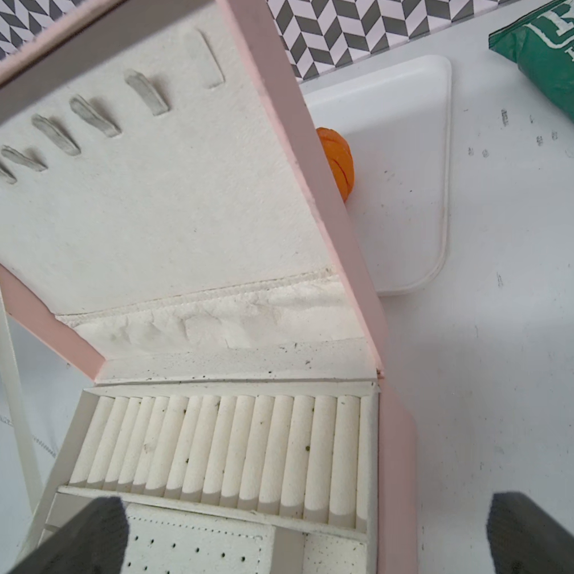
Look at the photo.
Q: Find the offset of the lid hooks at (88, 115) from the fingertip point, expressed in the gripper frame. Use mm. Digits only. Count right and up and forward as positive.
A: (-79, 78, 96)
